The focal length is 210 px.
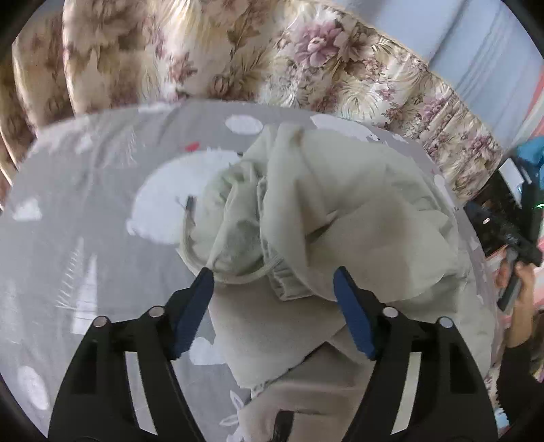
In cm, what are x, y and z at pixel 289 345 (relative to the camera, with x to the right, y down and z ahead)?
(1.2, 8.7, 12.5)

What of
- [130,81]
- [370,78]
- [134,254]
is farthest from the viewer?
[370,78]

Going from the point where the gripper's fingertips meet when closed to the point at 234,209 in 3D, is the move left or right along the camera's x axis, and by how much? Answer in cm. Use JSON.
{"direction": "left", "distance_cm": 2.7}

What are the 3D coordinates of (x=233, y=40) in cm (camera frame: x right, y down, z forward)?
(-7.0, -32.6, 28.0)

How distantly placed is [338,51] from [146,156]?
0.412 metres

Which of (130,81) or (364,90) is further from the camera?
(364,90)

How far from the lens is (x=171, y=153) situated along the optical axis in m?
0.241

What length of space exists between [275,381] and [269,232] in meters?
0.109

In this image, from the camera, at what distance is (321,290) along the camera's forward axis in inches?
5.27

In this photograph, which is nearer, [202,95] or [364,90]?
[202,95]

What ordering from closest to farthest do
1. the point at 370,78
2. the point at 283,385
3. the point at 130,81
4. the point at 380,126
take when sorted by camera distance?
the point at 283,385 < the point at 130,81 < the point at 370,78 < the point at 380,126

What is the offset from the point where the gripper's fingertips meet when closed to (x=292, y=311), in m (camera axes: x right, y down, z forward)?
(0.015, 0.032, 0.009)

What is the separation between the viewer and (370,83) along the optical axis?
0.423 metres

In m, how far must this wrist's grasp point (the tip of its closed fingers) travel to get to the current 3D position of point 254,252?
0.025

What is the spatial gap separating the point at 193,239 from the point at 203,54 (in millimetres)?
303

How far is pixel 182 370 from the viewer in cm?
12.6

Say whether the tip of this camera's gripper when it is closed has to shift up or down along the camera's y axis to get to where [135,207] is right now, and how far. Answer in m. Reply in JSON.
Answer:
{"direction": "up", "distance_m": 0.046}

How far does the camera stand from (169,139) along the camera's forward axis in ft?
0.827

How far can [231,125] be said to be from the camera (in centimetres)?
30.1

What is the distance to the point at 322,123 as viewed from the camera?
0.385 metres

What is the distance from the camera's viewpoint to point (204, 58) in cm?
26.4

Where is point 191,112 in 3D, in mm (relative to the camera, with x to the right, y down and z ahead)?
(-132, -174, 297)

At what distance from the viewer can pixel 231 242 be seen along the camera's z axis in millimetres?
147

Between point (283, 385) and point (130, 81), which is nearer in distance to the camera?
point (283, 385)

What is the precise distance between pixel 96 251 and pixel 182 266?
95 mm

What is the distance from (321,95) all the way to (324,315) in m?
0.489

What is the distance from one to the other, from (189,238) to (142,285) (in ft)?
0.211
